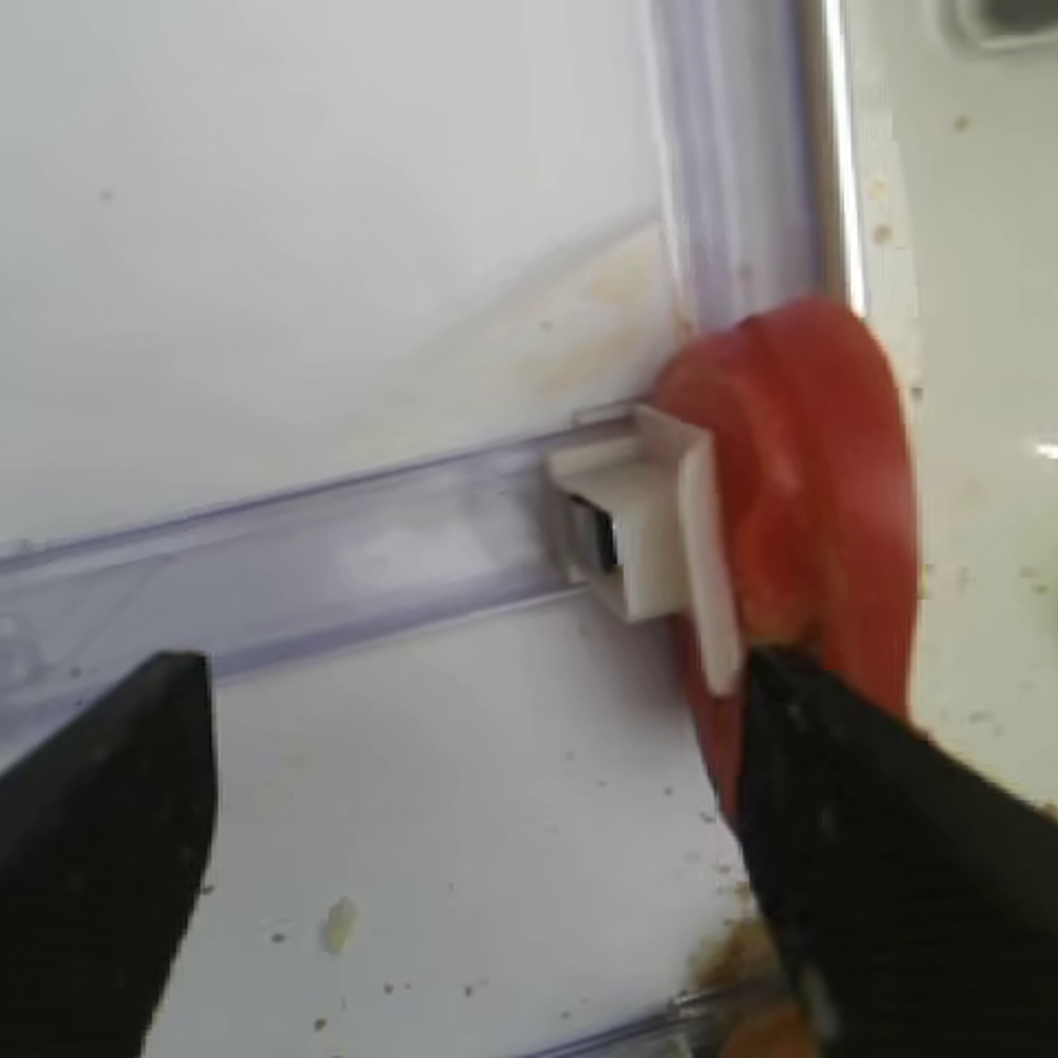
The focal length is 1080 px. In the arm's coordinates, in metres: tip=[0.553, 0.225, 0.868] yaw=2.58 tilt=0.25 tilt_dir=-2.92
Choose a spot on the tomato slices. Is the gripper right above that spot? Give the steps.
Tomato slices: at (823, 510)
Spot straight below the gripper: (388, 527)
Offset right in the image ≈ 0.058 m
Offset up in the image ≈ 0.015 m
Image right, in the arm's axes = (cos(yaw), sin(yaw)) = (cos(2.58), sin(2.58)) = (-0.846, 0.533)
Image up, in the arm's axes = (-sin(yaw), cos(yaw)) = (-0.533, -0.846)
Move = offset right × image right + offset up × image up = 0.058 × (-0.846, 0.533) + 0.015 × (-0.533, -0.846) = (-0.057, 0.018) m
New position = tip + move = (0.553, 0.225) + (-0.057, 0.018) = (0.496, 0.243) m
Length of the move = √((-0.057)² + 0.018²) = 0.060 m
Lined up (within 0.02 m)? 0.060 ≥ 0.02, so no
